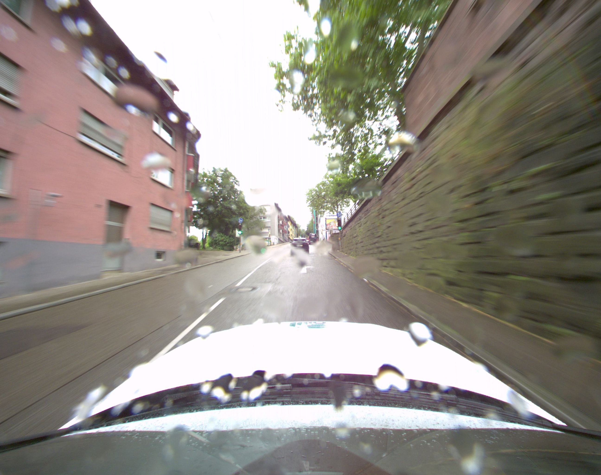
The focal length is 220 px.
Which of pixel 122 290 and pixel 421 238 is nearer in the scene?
pixel 421 238

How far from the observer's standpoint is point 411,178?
26.1ft

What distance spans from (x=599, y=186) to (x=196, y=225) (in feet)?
128

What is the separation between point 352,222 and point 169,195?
13.5 meters

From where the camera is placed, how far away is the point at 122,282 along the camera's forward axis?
8.62 meters

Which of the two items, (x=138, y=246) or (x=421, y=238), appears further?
(x=138, y=246)

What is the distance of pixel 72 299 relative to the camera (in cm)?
651

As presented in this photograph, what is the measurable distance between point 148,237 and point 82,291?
18.2ft

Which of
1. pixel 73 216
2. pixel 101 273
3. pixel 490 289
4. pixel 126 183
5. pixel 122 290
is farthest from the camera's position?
pixel 126 183

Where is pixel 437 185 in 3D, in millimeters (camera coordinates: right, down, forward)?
(3719, -1394, 6275)

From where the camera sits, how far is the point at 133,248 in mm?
11256

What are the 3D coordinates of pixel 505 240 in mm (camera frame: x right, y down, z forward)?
(3437, 72, 3850)

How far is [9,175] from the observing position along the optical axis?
6705 millimetres

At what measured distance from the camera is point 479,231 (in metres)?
4.52

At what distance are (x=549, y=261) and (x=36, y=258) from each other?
12644mm

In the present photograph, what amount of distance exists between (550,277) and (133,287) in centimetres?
1074

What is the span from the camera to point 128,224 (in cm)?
1104

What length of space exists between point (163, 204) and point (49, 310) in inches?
359

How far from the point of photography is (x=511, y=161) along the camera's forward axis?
3.97 metres

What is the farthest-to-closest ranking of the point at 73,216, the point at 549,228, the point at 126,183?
1. the point at 126,183
2. the point at 73,216
3. the point at 549,228

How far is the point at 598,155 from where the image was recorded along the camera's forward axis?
2.76 metres

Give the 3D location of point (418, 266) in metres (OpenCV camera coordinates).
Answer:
(3.36, 0.87, 6.63)

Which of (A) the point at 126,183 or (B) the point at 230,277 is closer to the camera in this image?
(B) the point at 230,277
